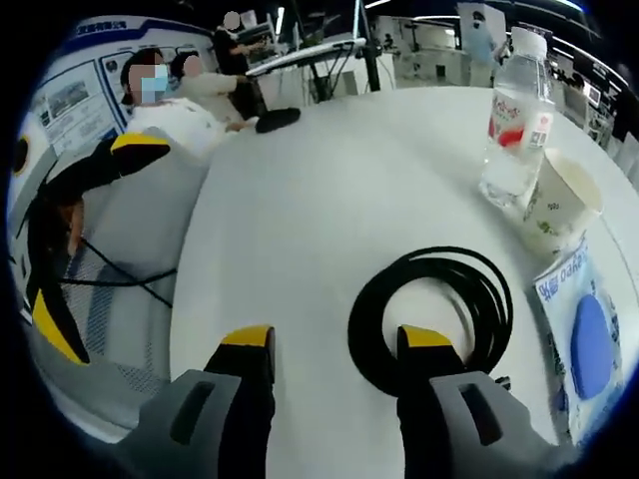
What's the camera depth reading for the white table @ (300, 200)?
The z-distance from the camera to the white table @ (300, 200) is 22.5cm.
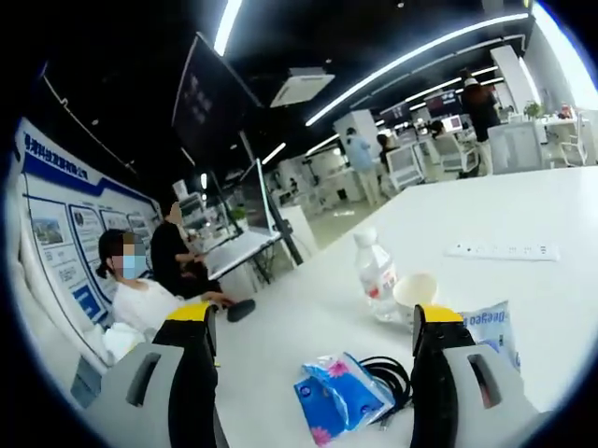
What's the camera depth reading for pixel (369, 298)?
The z-distance from the camera to pixel (369, 298) is 29.9cm.
